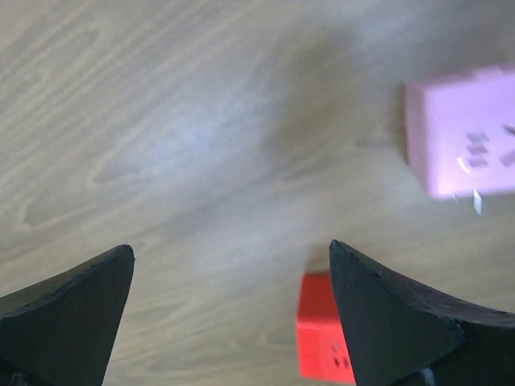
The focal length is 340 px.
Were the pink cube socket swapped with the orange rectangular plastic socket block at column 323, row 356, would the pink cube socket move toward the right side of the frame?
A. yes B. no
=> B. no
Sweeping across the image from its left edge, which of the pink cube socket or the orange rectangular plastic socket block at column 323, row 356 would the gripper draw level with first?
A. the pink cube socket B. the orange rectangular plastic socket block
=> B. the orange rectangular plastic socket block
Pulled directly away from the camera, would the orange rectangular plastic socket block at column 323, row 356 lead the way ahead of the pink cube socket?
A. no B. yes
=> B. yes
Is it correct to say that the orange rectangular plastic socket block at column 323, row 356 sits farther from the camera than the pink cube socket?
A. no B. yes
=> B. yes
